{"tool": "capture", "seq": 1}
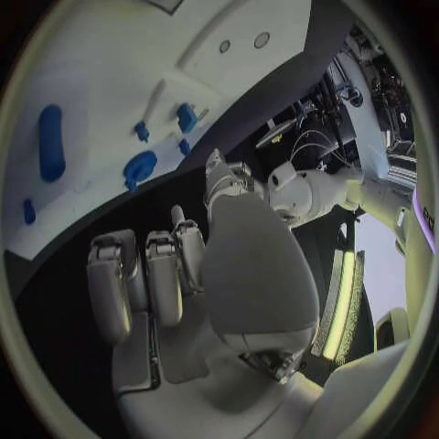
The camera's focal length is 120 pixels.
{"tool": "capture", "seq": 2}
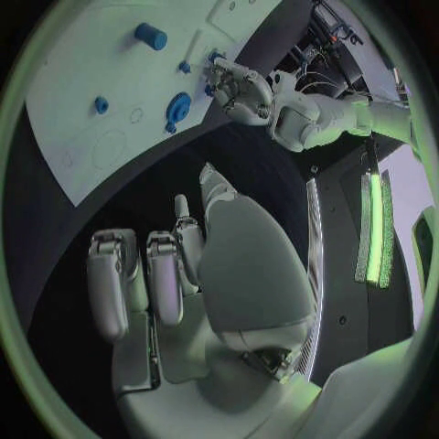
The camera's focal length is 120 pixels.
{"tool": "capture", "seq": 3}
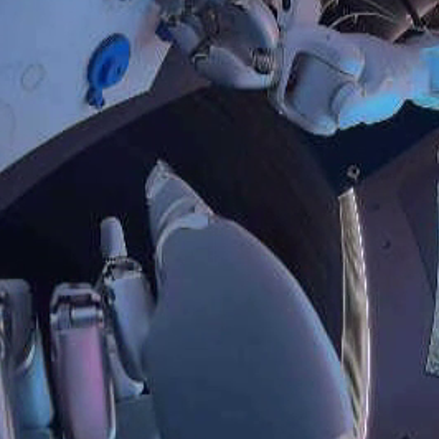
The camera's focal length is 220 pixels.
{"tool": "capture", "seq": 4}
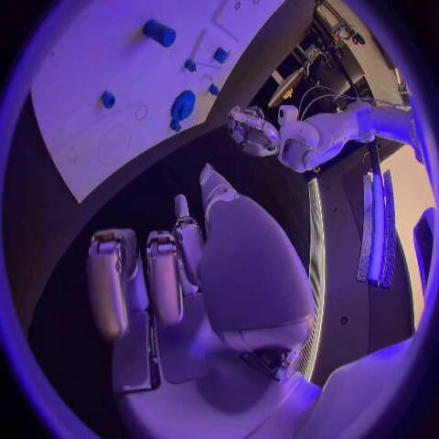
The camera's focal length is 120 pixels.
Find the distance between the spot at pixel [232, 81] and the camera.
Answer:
28.8cm
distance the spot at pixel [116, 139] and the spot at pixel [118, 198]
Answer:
15.1cm
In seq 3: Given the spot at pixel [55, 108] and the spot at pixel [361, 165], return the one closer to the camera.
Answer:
the spot at pixel [55, 108]
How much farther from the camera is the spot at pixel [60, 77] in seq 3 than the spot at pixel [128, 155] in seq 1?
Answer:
3.1cm
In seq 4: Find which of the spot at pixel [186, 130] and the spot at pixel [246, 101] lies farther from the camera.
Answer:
the spot at pixel [246, 101]
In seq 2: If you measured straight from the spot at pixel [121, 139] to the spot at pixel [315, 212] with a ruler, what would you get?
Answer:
244.4cm
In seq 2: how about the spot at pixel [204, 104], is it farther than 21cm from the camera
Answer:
yes
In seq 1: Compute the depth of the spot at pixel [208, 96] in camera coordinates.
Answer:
14.0cm
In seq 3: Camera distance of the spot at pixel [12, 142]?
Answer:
15.8cm
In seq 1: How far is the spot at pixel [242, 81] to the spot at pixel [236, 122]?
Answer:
18.2cm
